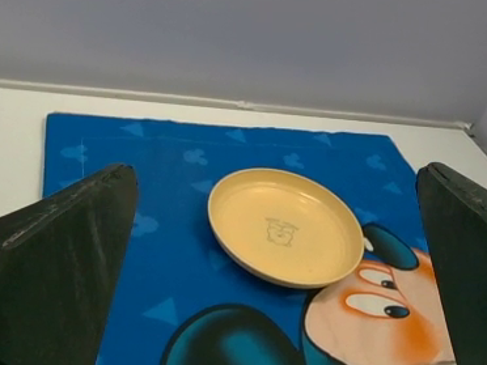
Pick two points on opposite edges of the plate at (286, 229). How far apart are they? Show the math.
True size ~ 19.5 cm
Opposite edges: (213, 192), (357, 264)
Apparent size = sqrt((357 - 213)**2 + (264 - 192)**2) = 161 px
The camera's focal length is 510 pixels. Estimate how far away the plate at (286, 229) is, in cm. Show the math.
Distance from the camera = focal length * true size / apparent size = 510 * 19.5 / 161 = 61.8 cm
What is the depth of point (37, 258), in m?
0.095
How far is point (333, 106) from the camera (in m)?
0.959
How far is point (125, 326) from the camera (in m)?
0.468
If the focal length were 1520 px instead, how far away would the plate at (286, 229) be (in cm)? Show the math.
Distance from the camera = focal length * true size / apparent size = 1520 * 19.5 / 161 = 184.1 cm
